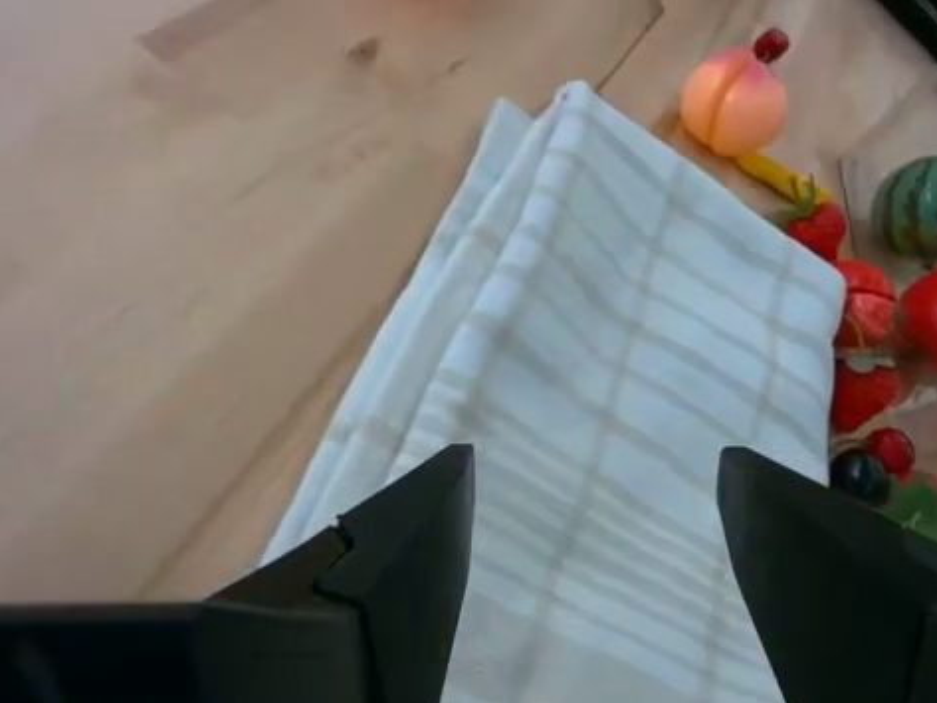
### If paint floods the photo upward from the bottom, does the small strawberry at (815, 224) stay clear of it longer than the peach-coloured fruit at (735, 90)? Answer in JSON.
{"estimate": "no"}

### Discarding the one that sits higher in the picture, which of the peach-coloured fruit at (735, 90) or the small strawberry at (815, 224) is kept? Answer in JSON.
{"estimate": "the small strawberry"}

